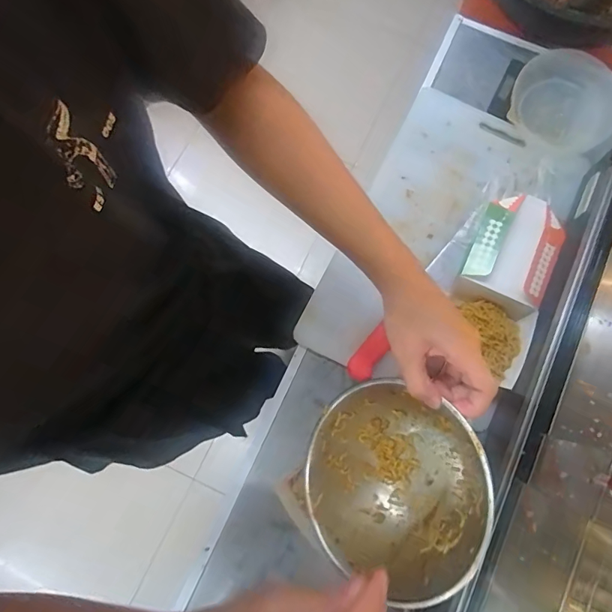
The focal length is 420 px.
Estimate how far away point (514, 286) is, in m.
0.525
